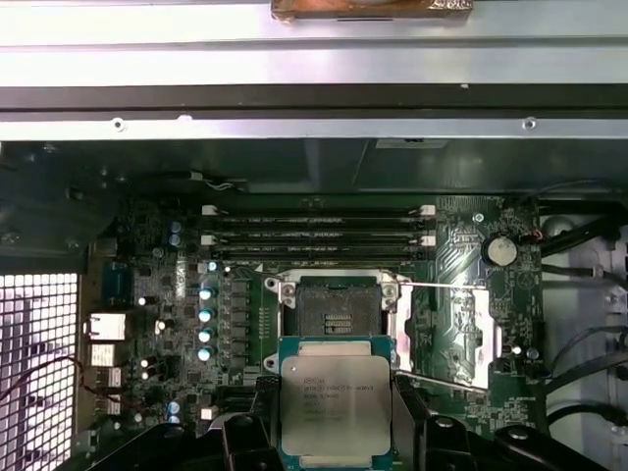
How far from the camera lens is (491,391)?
0.873ft

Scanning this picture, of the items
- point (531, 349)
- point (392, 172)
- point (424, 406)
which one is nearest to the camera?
point (424, 406)

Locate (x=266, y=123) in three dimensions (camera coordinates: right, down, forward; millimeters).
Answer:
(-15, -39, 129)

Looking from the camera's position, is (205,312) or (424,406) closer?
(424,406)

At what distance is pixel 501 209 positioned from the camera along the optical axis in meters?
0.27

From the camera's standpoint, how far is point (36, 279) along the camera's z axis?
207 mm

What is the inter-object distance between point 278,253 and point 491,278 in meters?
0.15

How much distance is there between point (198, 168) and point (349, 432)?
0.16 m

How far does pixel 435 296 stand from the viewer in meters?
0.27

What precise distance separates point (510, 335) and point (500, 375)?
2.8 cm

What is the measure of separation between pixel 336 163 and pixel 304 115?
7.6 centimetres

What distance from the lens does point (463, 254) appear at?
273 millimetres

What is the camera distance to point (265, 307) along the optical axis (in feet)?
0.90

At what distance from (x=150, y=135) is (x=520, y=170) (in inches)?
7.45

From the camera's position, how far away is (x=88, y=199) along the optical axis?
0.671 ft

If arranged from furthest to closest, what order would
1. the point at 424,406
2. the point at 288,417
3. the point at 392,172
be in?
the point at 392,172, the point at 288,417, the point at 424,406

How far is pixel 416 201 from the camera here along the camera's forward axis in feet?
0.90

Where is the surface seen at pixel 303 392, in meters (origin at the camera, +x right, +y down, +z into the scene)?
(-0.003, 0.060, 0.152)

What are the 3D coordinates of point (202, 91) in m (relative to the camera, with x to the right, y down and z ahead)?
(-0.037, -0.049, 0.130)

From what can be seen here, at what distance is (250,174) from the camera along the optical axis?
0.23 m

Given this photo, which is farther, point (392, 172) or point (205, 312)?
point (205, 312)

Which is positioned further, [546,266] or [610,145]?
[546,266]

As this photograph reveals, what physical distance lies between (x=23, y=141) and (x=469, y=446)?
172mm
